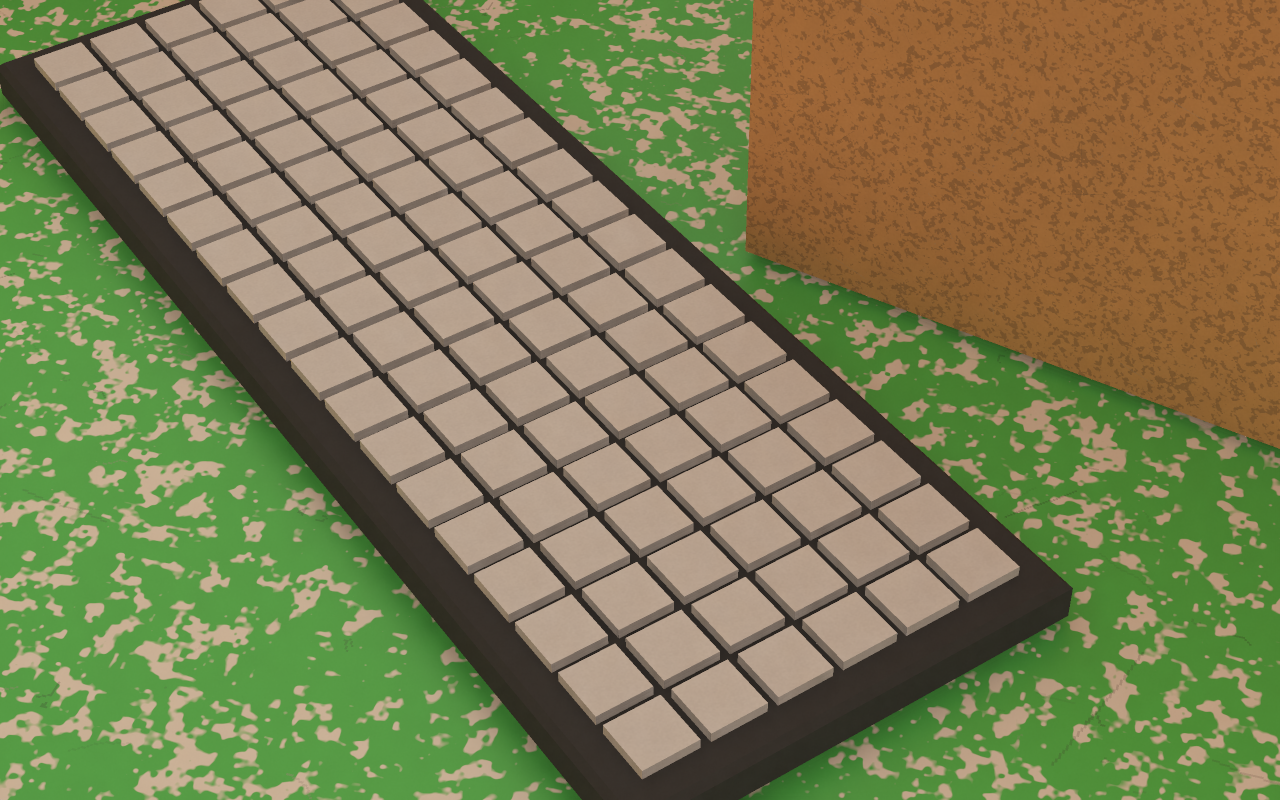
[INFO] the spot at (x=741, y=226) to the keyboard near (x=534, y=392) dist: 10.9 cm
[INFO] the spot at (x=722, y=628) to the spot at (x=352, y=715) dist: 9.1 cm
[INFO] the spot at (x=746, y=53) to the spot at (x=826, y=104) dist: 13.4 cm
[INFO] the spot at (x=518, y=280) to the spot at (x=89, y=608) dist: 15.0 cm
